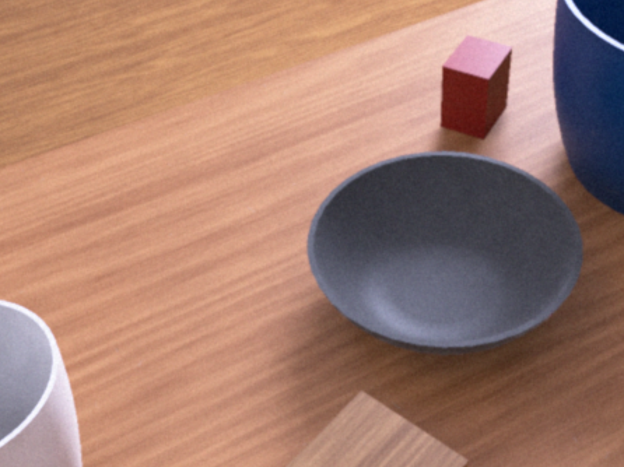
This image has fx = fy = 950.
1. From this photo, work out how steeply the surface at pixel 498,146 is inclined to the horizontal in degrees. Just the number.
0
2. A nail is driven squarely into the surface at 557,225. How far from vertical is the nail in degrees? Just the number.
64
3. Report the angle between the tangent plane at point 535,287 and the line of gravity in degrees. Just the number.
51
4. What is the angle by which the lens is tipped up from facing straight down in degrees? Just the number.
46
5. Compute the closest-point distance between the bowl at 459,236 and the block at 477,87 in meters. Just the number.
0.05
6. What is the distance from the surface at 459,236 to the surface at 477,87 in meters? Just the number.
0.09
